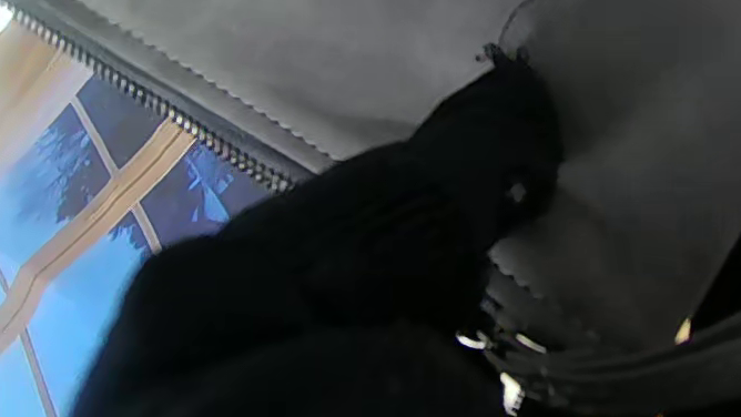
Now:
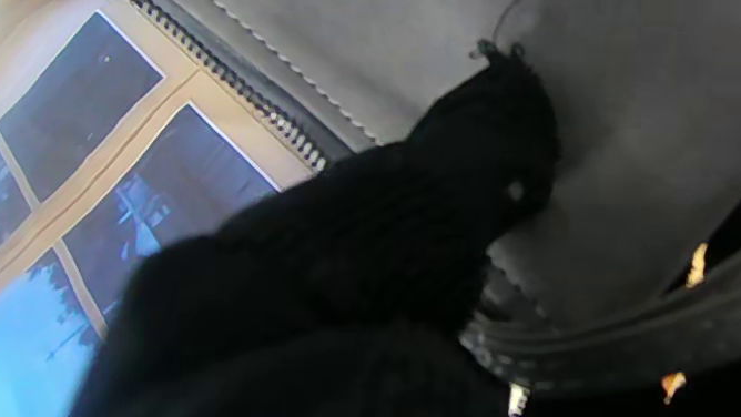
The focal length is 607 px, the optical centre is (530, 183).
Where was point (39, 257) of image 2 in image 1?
[120, 219]
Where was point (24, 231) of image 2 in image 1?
[106, 195]
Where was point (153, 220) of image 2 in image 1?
[219, 187]
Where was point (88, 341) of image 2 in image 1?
hidden
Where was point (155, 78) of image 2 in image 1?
hidden
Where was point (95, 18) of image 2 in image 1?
out of view
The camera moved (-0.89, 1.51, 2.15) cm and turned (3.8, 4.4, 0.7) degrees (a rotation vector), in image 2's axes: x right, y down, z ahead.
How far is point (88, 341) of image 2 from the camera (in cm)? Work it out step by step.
Same point in image 1: hidden, so can't triangulate
Estimated depth ≈ 60.7 cm
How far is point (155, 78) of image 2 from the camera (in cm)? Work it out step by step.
Same point in image 1: hidden, so can't triangulate
Estimated depth ≈ 75.9 cm
